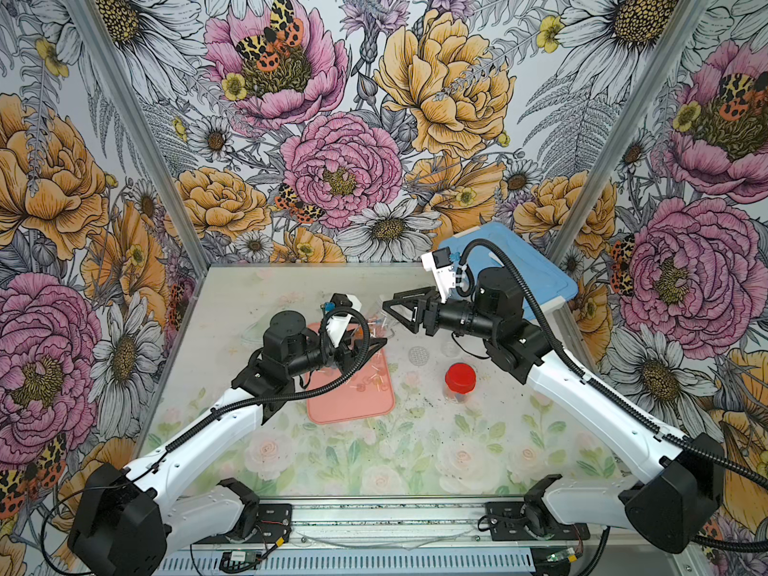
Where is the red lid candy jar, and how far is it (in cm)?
(460, 378), 87.4 cm
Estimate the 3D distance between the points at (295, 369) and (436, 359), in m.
0.502
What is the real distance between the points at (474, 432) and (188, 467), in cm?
65.5
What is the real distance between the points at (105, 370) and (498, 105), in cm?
110.1
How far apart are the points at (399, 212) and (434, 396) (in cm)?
55.7
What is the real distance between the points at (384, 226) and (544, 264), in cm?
48.1
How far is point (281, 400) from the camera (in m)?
0.588
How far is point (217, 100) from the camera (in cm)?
87.4
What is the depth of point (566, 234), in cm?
115.4
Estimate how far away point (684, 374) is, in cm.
76.6
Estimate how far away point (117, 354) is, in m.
0.842
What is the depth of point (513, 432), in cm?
88.0
